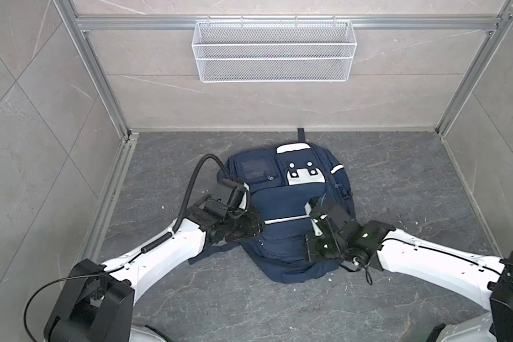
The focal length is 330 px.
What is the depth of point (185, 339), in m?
0.79
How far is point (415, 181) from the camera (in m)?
1.09
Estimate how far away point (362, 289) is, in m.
0.87
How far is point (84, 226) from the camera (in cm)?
103.7
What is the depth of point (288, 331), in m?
0.80
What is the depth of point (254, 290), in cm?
86.8
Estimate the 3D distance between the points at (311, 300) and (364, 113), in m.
0.69
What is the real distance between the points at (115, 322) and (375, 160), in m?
0.94
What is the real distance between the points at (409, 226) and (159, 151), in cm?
85.4
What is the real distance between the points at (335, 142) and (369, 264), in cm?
64.6
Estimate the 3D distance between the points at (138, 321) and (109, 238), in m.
0.26
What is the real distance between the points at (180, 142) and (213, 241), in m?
0.66
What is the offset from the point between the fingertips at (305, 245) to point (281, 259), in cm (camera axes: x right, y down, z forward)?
-6.2, 3.3, -0.3
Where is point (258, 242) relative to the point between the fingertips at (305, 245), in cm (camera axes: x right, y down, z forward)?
-12.1, -0.5, 1.1
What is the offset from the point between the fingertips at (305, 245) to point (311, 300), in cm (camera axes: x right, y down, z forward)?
1.4, 13.7, -0.7
